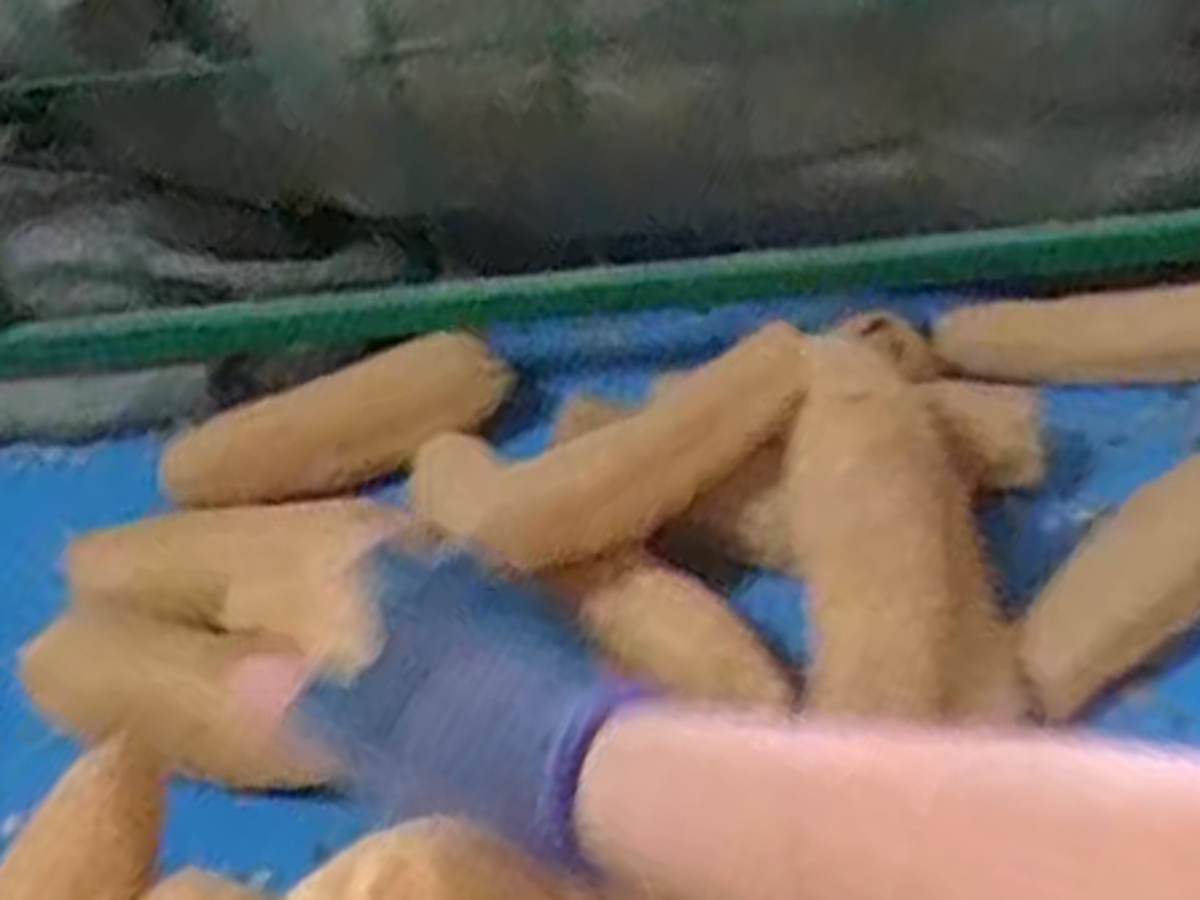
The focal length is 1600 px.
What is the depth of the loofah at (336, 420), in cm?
97.5
